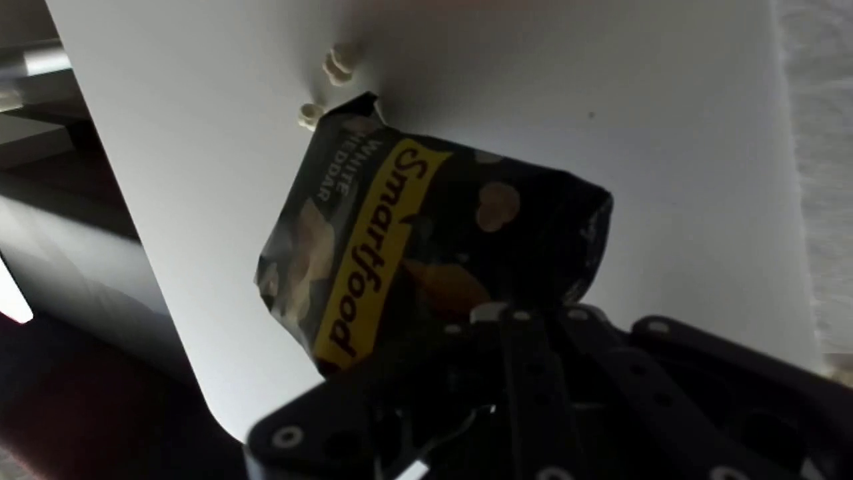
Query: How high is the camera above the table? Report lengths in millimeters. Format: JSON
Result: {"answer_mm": 217}
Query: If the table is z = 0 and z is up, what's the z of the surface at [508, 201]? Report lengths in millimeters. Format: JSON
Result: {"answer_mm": 79}
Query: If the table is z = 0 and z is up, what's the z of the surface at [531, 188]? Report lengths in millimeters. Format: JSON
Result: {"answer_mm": 73}
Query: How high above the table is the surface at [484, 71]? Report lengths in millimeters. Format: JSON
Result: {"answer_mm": 0}
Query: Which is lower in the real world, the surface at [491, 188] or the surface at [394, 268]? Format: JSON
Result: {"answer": "surface at [491, 188]"}
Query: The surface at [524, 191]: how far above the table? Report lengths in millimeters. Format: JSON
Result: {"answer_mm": 75}
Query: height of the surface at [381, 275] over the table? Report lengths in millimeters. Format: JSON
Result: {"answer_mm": 103}
